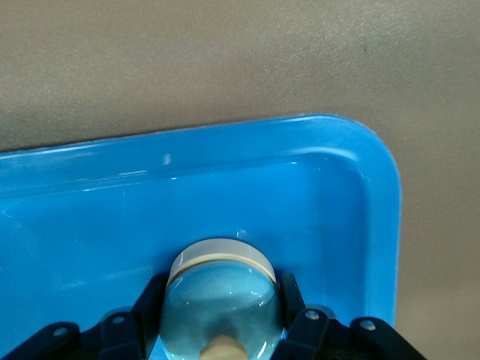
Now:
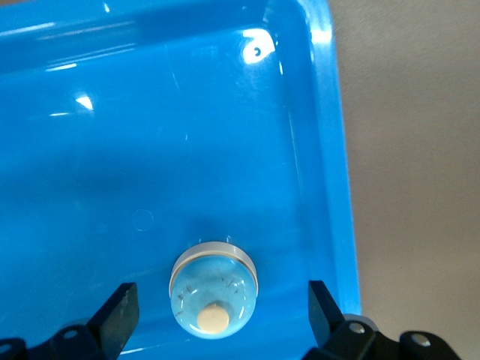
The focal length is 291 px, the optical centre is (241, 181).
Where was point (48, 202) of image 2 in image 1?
[18, 340]
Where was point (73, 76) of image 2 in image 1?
[58, 205]
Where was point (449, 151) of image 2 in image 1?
out of view
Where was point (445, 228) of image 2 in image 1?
out of view
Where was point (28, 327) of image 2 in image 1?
out of view
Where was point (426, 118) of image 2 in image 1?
out of view
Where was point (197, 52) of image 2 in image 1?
[218, 187]
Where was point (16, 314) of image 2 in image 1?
out of view
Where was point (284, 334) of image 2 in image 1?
out of view
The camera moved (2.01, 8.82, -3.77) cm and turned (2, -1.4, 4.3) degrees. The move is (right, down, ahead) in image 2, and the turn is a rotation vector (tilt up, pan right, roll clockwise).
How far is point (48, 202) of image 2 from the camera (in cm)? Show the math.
Match in image 1: (18, 340)
Lens distortion: small
Corrected for the turn = (18, 340) rotated by (-2, 1.4, -4.3) degrees = (37, 367)
Parallax in y = 367 - 202 = 165 px
Pixels from centre = 367 - 181 = 186 px
Depth = (focal length * move down - pixels from centre * move ahead) / parallax = (291 * 8.82 - 186 * (-3.77)) / 165 = (2566.62 - (-701.22)) / 165 = 3267.84 / 165 = 19.8 cm
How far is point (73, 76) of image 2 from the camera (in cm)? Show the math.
Match in image 1: (58, 205)
Lens distortion: small
Corrected for the turn = (58, 205) rotated by (-2, 1.4, -4.3) degrees = (70, 228)
Parallax in y = 228 - 76 = 152 px
Pixels from centre = 228 - 181 = 47 px
Depth = (focal length * move down - pixels from centre * move ahead) / parallax = (291 * 8.82 - 47 * (-3.77)) / 152 = (2566.62 - (-177.19)) / 152 = 2743.81 / 152 = 18.1 cm
